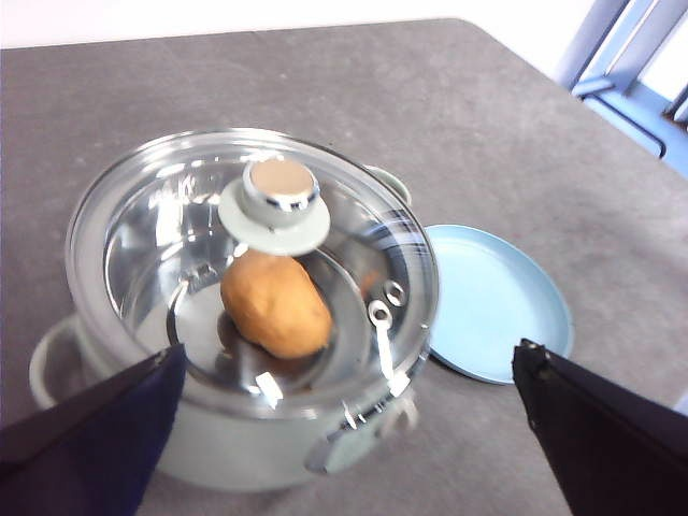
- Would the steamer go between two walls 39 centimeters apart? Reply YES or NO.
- YES
